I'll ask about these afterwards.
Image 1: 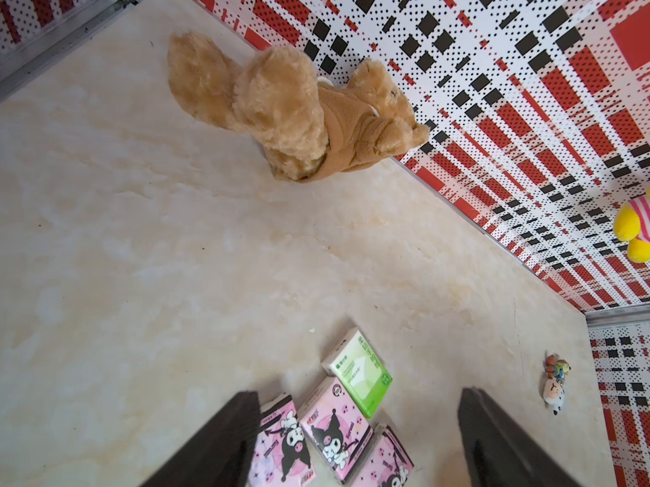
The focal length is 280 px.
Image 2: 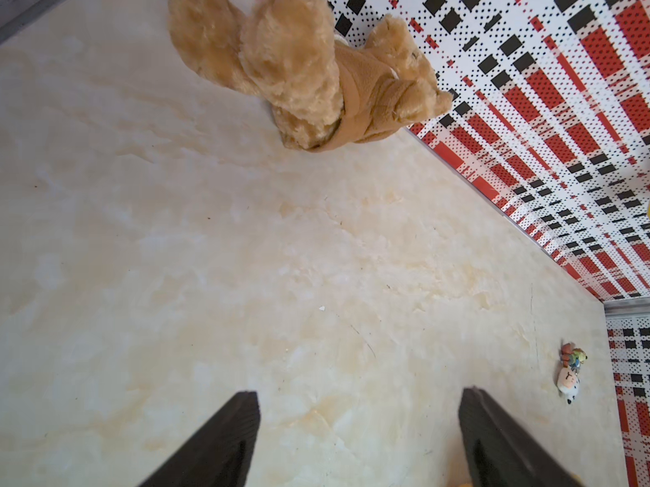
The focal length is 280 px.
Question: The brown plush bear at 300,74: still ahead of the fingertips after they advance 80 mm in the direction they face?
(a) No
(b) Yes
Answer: b

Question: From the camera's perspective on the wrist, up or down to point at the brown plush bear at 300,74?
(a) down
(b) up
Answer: b

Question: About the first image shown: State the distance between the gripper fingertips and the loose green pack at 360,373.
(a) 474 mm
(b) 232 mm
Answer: b

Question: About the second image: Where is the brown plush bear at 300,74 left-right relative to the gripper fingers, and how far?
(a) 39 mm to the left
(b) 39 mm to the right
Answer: a

